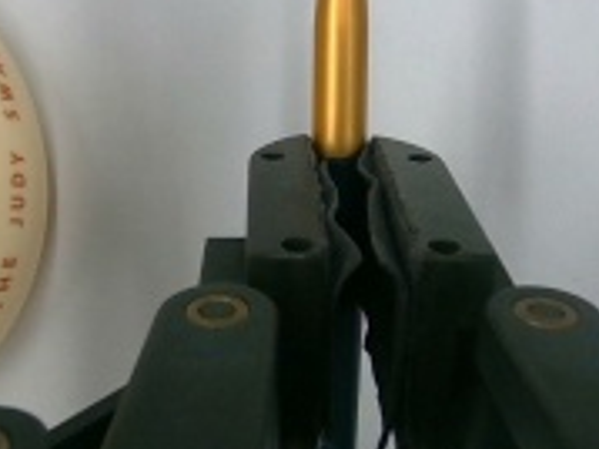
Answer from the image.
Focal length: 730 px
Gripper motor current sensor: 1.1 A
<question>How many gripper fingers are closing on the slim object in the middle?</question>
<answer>Two fingers</answer>
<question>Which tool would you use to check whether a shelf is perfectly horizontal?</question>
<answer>A spirit level</answer>
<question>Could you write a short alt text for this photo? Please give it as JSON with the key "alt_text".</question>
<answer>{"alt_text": "A dark robot gripper holding a slim object with a shiny gold end above a pale surface"}</answer>
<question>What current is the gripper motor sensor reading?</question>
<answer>1.1 A</answer>
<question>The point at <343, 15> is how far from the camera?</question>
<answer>Around 107 mm.</answer>
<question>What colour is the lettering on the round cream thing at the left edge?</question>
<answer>Orange-red</answer>
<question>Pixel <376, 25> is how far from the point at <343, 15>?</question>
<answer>Around 39 mm.</answer>
